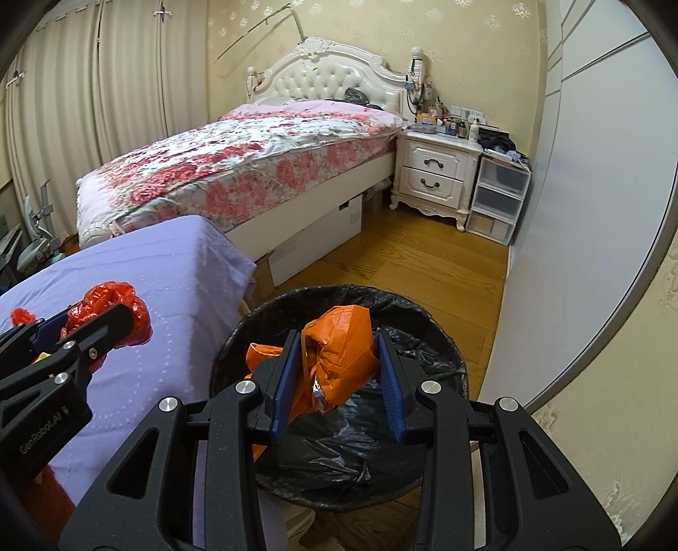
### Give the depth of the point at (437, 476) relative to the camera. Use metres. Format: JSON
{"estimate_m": 0.04}

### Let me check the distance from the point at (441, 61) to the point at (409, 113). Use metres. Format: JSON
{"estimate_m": 0.51}

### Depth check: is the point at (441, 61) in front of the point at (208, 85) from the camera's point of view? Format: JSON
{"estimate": true}

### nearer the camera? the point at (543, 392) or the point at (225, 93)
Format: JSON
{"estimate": "point at (543, 392)"}

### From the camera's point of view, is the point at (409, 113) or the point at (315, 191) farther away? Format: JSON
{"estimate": "point at (409, 113)"}

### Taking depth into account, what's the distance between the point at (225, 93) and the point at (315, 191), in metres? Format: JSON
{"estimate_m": 2.75}

